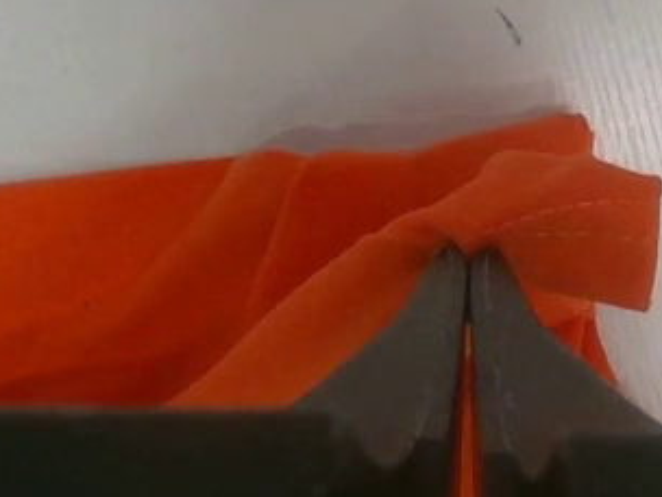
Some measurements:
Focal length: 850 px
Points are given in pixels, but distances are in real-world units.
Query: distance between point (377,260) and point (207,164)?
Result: roughly 128 mm
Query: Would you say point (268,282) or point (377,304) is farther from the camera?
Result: Point (268,282).
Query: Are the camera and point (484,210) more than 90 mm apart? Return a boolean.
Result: true
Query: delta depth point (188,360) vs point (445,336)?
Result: Something like 181 mm.
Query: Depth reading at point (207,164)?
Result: Roughly 279 mm.
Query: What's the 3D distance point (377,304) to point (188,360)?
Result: I'd say 131 mm.
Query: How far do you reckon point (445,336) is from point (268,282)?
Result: roughly 162 mm
